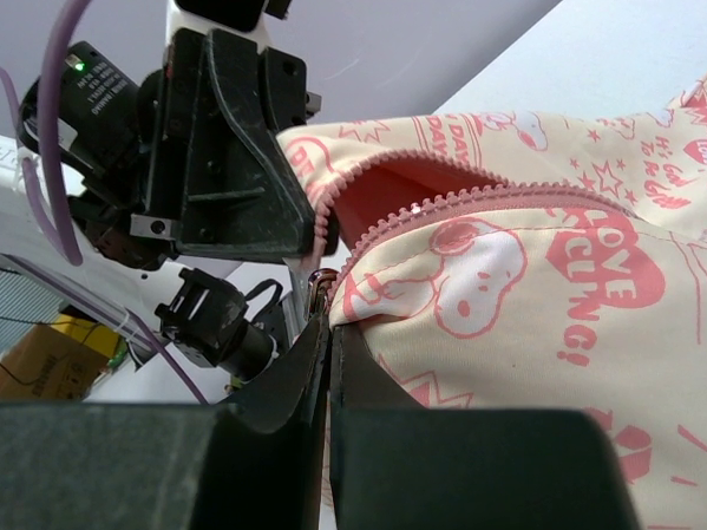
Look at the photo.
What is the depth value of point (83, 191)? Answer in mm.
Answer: 331mm
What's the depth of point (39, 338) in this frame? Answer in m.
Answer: 1.052m
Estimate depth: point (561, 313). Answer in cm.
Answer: 14.1cm
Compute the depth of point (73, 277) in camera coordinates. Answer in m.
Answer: 0.474m
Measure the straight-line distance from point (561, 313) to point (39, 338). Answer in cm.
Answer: 121.4cm
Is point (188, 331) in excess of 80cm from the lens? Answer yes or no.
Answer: no
